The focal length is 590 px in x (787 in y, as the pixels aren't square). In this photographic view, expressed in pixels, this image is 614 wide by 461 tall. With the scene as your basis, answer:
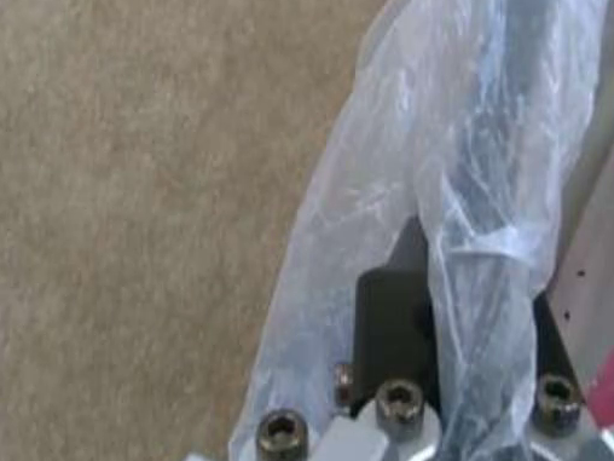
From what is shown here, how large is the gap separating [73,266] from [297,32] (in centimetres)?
21.6

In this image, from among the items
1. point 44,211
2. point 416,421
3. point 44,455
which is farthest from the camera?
point 44,211

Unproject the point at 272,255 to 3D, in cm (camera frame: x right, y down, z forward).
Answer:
(-2.3, 1.4, 42.1)

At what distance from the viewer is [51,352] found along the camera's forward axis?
39.3 cm

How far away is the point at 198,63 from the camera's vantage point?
0.474 metres

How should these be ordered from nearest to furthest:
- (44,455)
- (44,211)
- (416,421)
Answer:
(416,421), (44,455), (44,211)

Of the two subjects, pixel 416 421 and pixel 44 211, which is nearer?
pixel 416 421

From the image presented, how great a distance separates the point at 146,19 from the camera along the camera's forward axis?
1.594ft

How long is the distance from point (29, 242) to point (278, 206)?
0.165 metres

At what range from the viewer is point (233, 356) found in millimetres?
396

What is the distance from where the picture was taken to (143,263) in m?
0.416

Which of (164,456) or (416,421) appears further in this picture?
(164,456)

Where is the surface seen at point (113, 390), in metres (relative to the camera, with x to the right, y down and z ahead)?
(-0.120, 0.076, 0.386)

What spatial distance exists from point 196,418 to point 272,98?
0.190 meters

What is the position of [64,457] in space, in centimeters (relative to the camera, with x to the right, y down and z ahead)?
(-14.4, 10.3, 37.2)

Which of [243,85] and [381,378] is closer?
[381,378]

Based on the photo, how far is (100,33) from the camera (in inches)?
18.86

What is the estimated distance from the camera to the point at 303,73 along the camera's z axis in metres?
0.476

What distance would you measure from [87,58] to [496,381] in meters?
0.437

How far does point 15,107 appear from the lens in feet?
1.488

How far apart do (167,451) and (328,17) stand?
11.17 inches

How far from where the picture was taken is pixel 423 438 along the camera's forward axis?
0.309ft

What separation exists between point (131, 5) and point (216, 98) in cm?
9.4
